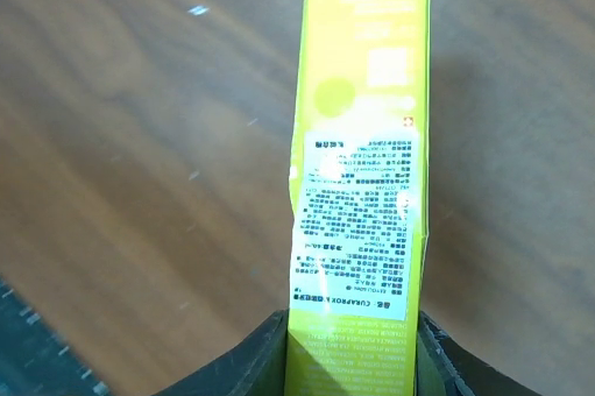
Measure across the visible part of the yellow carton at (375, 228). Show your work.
Actual size ≈ 3.7 cm
Endpoints: (293, 226), (426, 230)
Size in pixels = √((426 − 293)² + (230 − 226)²) = 133 px
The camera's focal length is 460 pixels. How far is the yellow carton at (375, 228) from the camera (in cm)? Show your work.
Depth = focal length × actual size ÷ size in pixels = 460 × 3.7 ÷ 133 = 12.8 cm
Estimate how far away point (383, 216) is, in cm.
12.7
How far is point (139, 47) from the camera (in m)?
0.258
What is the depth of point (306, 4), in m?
0.139
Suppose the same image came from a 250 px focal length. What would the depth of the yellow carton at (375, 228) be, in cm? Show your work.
Depth = focal length × actual size ÷ size in pixels = 250 × 3.7 ÷ 133 = 7.0 cm
